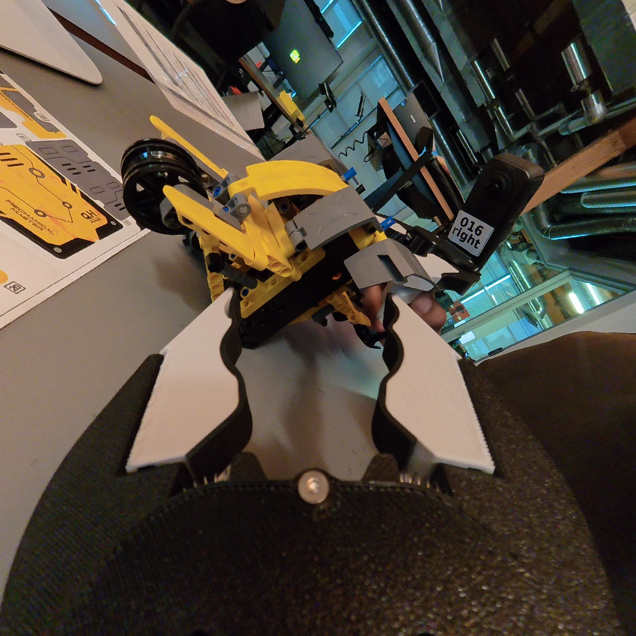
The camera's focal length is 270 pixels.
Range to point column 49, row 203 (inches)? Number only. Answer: 5.3
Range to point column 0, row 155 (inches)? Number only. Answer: 5.0
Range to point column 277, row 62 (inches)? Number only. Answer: 180.6
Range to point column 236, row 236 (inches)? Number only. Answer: 4.6
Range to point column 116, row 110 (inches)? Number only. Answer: 8.9
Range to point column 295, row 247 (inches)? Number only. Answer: 5.1
